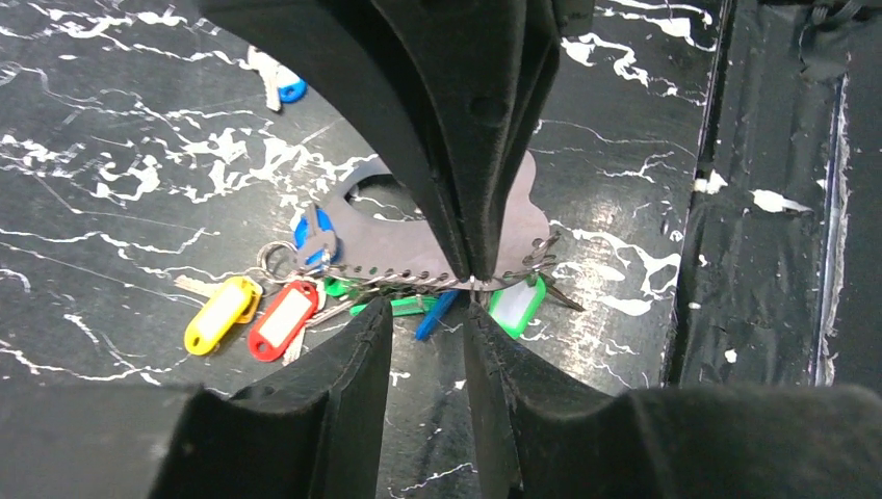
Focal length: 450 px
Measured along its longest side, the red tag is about 2 inches.
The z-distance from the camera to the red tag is 10 inches.
